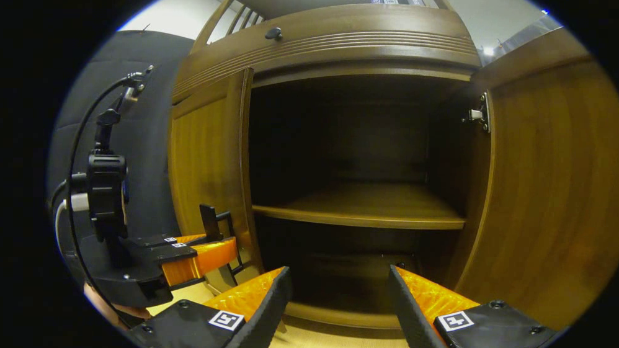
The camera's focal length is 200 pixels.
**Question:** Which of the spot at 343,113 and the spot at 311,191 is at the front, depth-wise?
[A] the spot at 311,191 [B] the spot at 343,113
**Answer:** A

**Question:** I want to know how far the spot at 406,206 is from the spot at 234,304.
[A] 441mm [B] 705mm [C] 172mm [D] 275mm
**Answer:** D

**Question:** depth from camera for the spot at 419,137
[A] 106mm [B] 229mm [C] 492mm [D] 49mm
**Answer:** C

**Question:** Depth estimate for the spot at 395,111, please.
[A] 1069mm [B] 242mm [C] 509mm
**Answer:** C

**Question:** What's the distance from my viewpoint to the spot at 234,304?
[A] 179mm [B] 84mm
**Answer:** B

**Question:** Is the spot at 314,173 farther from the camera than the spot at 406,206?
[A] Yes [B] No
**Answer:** A

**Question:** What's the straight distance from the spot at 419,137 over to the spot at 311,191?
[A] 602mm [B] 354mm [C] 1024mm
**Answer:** B

